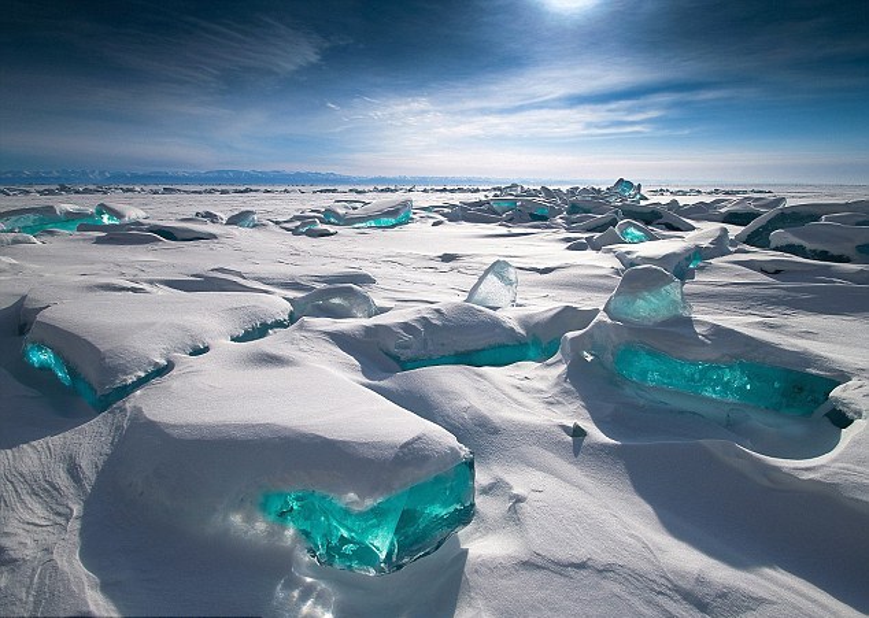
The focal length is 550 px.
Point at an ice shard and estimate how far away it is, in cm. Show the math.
Location: (727, 380)
Opposite edges: (614, 361), (828, 396)
Span in the image = √((828 - 614)² + (396 - 361)²) = 217 px
True span ≈ 104.7 cm
Distance from the camera = focal length · true span / span in the image = 550 · 104.7 / 217 = 265.4 cm
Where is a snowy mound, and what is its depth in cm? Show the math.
Location: (137, 333)
Opposite edges: (25, 350), (288, 309)
Span in the image = √((288 - 25)² + (350 - 309)²) = 266 px
True span ≈ 128.5 cm
Distance from the camera = focal length · true span / span in the image = 550 · 128.5 / 266 = 265.7 cm
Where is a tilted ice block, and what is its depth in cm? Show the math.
Location: (294, 461)
Opposite edges: (129, 422), (472, 502)
Span in the image = √((472 - 129)² + (502 - 422)²) = 352 px
True span ≈ 110.7 cm
Distance from the camera = focal length · true span / span in the image = 550 · 110.7 / 352 = 173.0 cm
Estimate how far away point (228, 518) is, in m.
1.677
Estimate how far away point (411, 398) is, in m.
2.482
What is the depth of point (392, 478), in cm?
165.1
